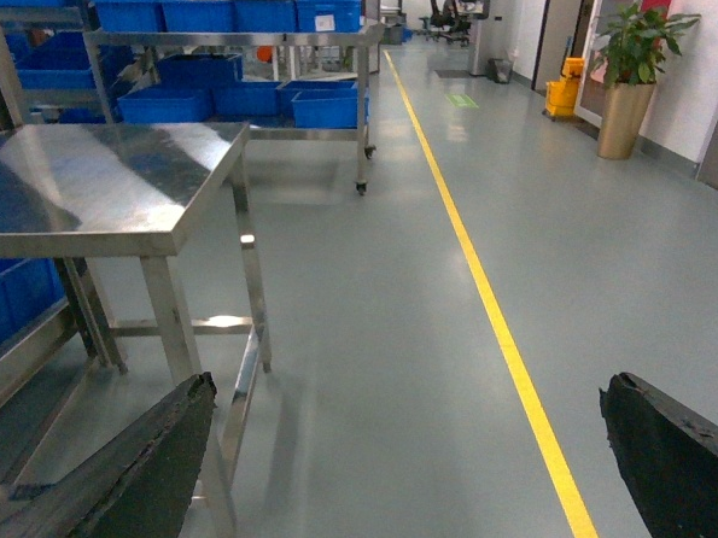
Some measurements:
**Question:** Under 240 cm from the camera, the spot at x=34, y=437? (yes/no)
**Answer:** yes

**Question:** Under 40 cm from the camera, the spot at x=124, y=211? (yes/no)
**Answer:** no

**Question:** Under 40 cm from the camera, the spot at x=70, y=243? (yes/no)
**Answer:** no

**Question:** Under 16 cm from the camera, the spot at x=151, y=509? (yes/no)
**Answer:** yes

